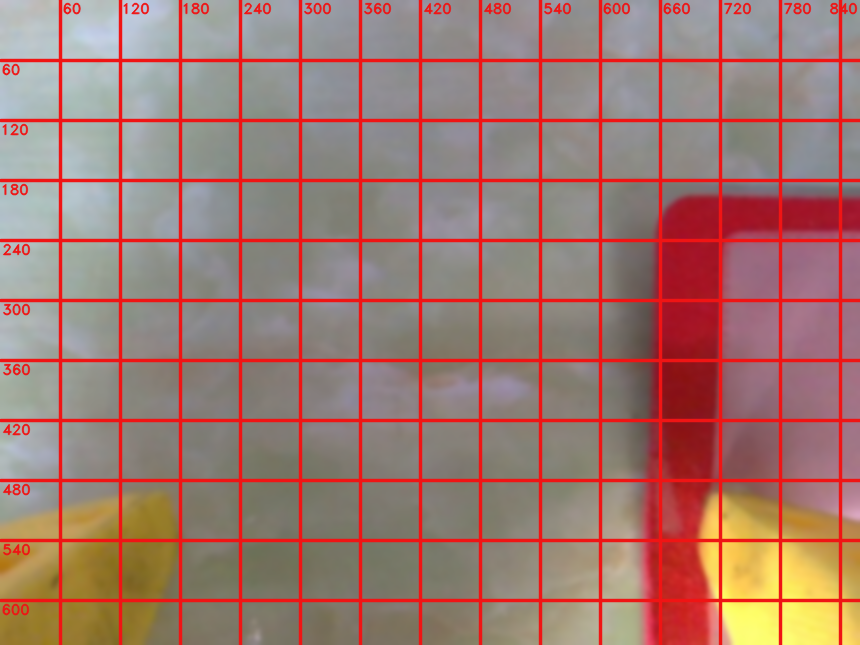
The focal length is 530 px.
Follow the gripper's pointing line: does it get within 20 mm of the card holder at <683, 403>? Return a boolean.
false

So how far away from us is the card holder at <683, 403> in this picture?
about 93 mm

